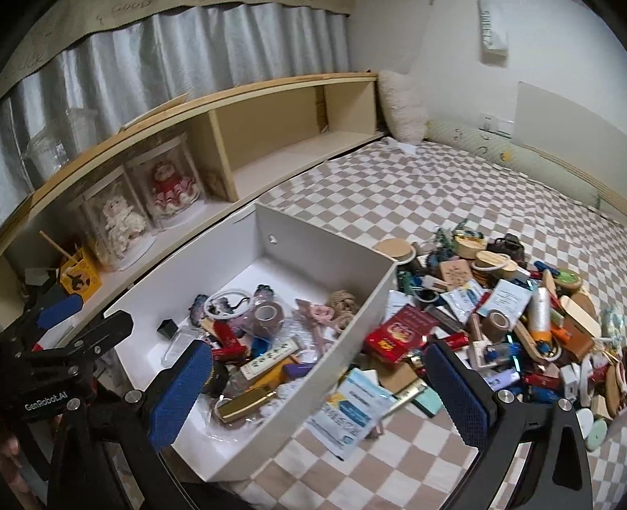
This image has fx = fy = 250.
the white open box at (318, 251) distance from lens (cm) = 38
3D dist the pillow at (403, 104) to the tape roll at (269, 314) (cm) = 94
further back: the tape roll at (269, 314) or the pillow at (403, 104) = pillow
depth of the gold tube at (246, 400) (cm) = 25
